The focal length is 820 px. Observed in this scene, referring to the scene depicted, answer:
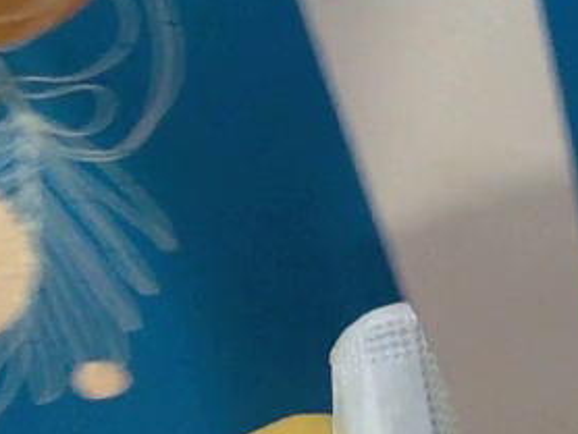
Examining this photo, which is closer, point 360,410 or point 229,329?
point 360,410

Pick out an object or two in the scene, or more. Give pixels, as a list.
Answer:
- wrapped straw (391, 403)

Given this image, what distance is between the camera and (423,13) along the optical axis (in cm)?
44.5

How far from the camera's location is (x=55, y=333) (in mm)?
577

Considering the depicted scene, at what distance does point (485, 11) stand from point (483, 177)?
107mm

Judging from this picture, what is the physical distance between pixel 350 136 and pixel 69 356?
0.855 ft

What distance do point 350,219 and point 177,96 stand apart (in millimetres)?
133

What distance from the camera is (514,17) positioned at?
444mm

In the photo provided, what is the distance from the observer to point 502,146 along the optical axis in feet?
1.599

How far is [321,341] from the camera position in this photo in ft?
1.883

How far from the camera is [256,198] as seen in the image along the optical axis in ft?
1.682

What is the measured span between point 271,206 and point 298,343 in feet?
0.370

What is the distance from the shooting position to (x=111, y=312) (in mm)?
566

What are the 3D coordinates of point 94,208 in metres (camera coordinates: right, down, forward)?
(-0.122, -0.006, 0.522)

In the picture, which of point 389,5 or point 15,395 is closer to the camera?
point 389,5

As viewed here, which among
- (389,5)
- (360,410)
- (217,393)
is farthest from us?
(217,393)

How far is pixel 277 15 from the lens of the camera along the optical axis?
44.8 centimetres

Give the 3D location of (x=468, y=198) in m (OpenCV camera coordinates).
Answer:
(0.113, -0.012, 0.507)
